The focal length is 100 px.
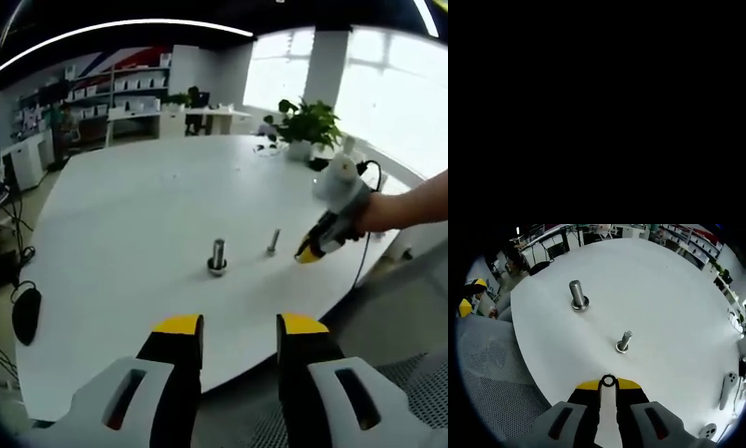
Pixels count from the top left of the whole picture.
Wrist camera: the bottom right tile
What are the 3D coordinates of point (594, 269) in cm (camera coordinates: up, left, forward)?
(21.8, 3.4, 26.9)

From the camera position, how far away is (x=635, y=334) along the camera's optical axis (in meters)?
0.178

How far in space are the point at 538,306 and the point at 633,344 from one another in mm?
257

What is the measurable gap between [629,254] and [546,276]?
1.227 feet

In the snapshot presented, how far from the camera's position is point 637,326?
183 mm

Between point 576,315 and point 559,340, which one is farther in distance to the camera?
point 576,315

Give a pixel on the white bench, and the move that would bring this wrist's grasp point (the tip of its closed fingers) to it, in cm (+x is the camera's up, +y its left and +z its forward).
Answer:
(671, 294), offset (18.0, -18.8, 9.7)

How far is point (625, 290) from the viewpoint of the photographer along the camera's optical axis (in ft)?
0.734

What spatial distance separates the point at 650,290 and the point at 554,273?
338 mm

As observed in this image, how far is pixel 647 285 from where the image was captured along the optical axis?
9.17 inches

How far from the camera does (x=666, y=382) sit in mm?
140

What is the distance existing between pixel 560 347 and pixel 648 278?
1.020 ft

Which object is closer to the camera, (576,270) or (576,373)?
(576,373)

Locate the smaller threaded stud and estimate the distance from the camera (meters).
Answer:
(624, 341), 0.129 meters

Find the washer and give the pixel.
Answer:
(608,381)

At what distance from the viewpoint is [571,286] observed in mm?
143

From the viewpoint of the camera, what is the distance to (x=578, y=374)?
0.499ft

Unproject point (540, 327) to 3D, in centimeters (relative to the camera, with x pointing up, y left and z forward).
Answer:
(1.9, 14.6, 19.0)

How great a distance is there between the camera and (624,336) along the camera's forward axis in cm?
11.6

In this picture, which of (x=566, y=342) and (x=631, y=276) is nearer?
(x=566, y=342)
